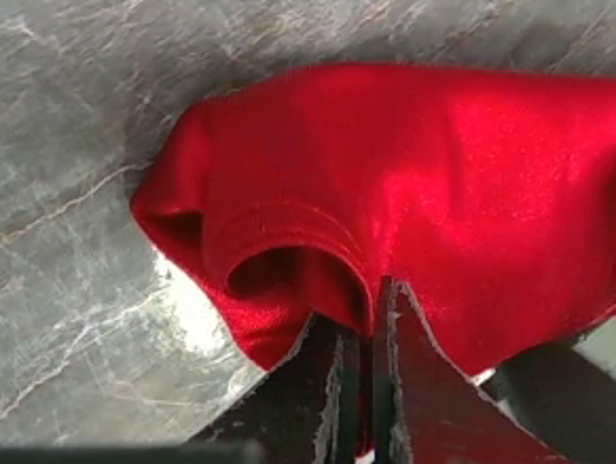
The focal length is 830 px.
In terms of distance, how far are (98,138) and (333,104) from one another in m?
0.040

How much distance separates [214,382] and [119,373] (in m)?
0.029

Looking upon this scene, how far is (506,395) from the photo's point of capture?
0.700 feet

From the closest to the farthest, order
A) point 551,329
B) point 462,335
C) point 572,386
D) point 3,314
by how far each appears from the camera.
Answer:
point 3,314 → point 462,335 → point 551,329 → point 572,386

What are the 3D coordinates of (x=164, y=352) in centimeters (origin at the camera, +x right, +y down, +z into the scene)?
(-3.0, 2.5, 18.0)

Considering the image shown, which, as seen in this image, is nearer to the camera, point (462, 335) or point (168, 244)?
point (168, 244)

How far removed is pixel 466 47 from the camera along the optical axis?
17.8 cm

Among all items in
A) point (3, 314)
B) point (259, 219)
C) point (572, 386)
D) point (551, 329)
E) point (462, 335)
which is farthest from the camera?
point (572, 386)

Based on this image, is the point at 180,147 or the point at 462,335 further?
the point at 462,335

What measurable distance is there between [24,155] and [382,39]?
7.0 cm

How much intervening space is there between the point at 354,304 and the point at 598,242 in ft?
0.287

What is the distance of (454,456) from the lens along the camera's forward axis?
0.241ft

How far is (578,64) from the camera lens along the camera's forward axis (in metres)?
0.209

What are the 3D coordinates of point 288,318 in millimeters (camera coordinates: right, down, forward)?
(-3, 15, 145)

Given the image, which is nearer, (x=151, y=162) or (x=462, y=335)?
(x=151, y=162)

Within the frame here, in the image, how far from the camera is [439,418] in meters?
0.085

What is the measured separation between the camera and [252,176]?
5.26 inches

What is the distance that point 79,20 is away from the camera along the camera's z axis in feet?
0.402

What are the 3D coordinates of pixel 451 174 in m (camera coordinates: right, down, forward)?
(0.027, -0.011, 0.156)

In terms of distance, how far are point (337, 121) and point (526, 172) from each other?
47mm

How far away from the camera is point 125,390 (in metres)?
0.181

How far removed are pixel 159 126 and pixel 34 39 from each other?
0.028 meters

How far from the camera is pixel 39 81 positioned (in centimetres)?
12.5
